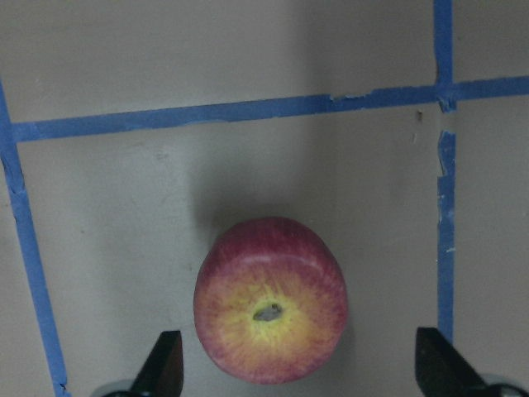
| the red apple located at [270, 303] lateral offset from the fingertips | Left by 1.1 cm. |
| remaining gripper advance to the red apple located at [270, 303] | 0.6 cm. |
